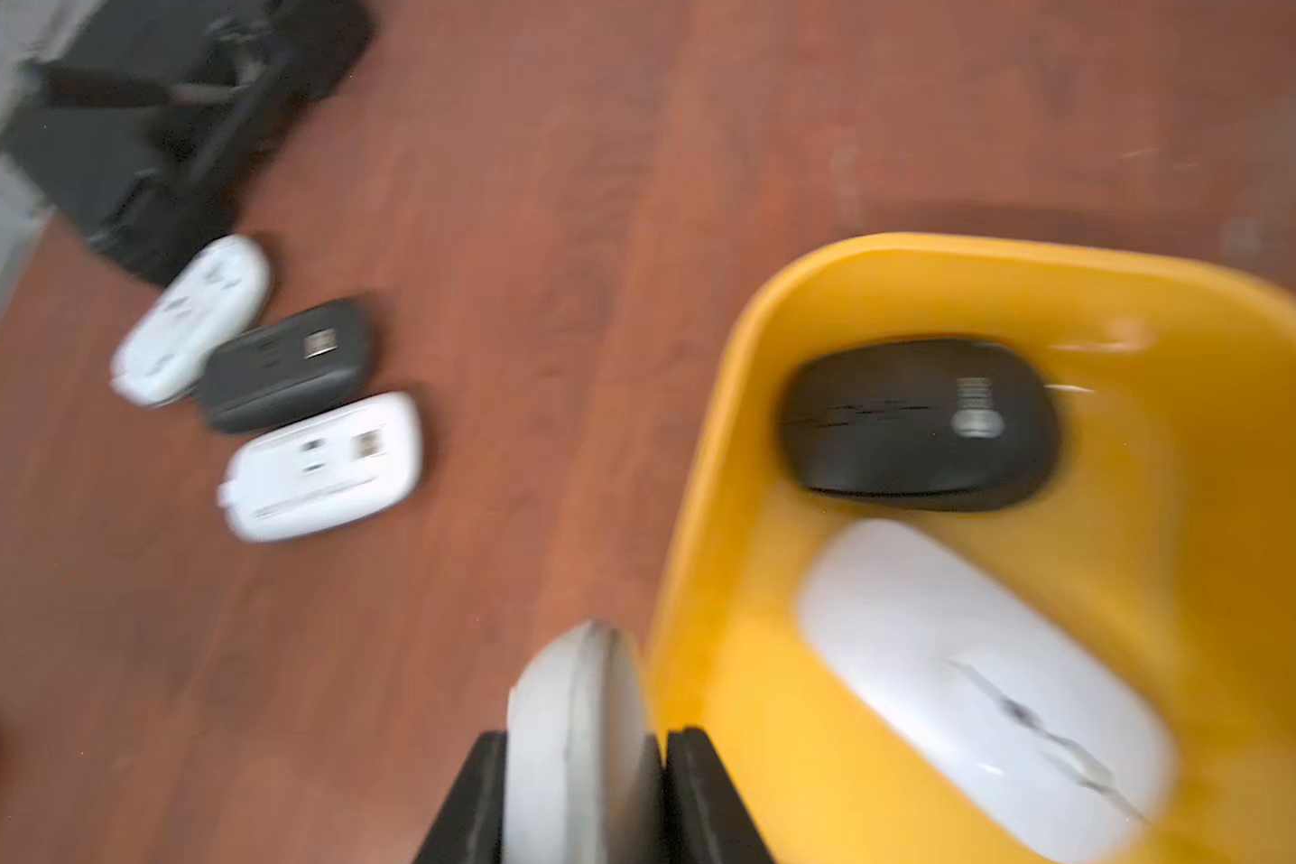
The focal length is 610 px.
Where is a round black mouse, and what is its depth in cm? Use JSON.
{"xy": [921, 427], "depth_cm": 21.7}
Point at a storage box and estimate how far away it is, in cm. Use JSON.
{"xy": [1024, 254], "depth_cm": 19.2}
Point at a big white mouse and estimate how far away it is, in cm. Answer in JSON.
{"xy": [977, 689], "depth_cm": 19.7}
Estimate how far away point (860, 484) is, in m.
0.226
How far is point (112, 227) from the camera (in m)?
0.369
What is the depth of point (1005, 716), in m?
0.192
